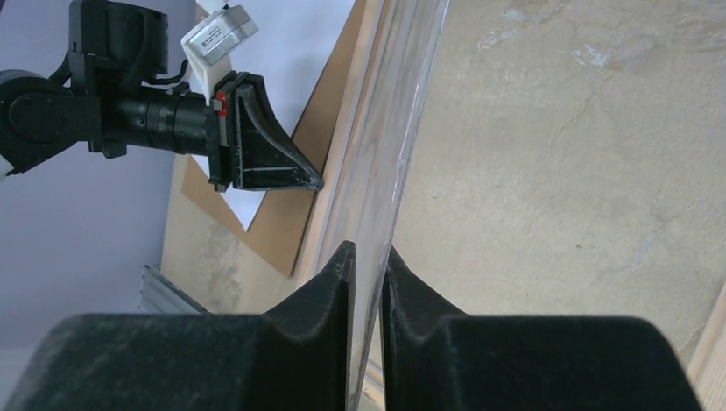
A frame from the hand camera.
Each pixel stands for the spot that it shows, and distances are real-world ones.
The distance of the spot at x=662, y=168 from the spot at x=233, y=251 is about 48cm.
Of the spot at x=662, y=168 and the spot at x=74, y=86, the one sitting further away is the spot at x=74, y=86.
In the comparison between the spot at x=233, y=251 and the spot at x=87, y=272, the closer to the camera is the spot at x=233, y=251.
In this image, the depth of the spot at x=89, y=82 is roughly 31cm.
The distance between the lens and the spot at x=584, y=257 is 26cm.
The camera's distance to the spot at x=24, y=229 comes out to 57cm.
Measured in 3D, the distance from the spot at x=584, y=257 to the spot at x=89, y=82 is 40cm.
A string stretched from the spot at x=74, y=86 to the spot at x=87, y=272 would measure 45cm.
